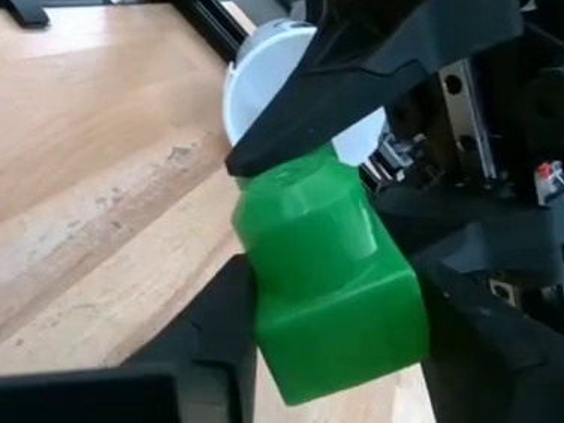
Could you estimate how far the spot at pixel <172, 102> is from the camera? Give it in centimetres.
~42.3 cm
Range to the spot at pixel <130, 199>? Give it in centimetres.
~31.6 cm
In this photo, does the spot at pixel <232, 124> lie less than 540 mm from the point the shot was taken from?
yes
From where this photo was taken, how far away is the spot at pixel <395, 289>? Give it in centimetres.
~8.8 cm
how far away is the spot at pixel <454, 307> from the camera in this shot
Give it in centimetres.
~8.4 cm
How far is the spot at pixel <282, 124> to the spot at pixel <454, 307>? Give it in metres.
~0.055 m
